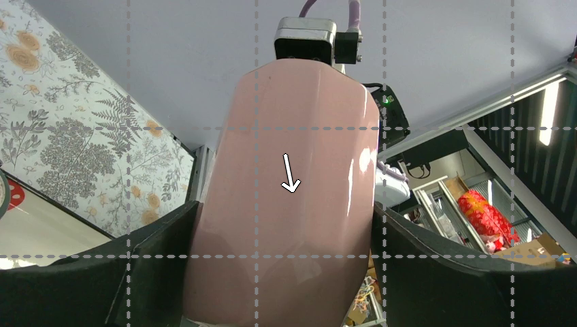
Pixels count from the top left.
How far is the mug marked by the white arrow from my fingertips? 1.8 inches
